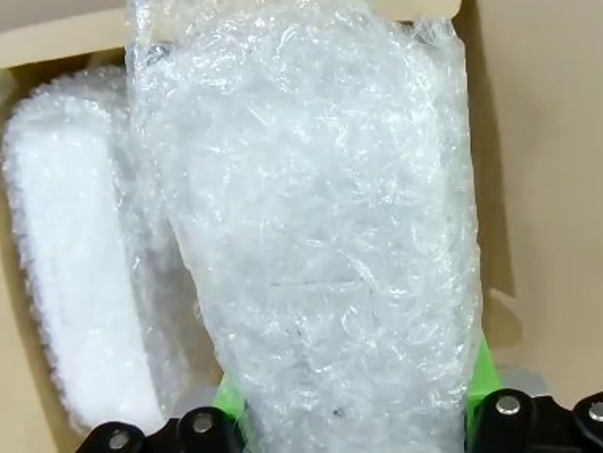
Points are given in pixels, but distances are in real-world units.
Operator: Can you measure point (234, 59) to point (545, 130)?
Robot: 190 mm
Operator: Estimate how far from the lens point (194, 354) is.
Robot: 230 mm
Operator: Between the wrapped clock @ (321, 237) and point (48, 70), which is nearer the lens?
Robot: the wrapped clock @ (321, 237)
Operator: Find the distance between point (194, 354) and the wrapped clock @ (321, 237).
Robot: 139 mm
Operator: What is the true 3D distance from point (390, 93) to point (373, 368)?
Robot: 56 mm
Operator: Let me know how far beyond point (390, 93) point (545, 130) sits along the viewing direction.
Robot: 145 mm
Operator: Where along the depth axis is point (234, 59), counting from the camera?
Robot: 102 mm
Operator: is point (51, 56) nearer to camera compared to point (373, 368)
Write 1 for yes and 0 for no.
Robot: 0
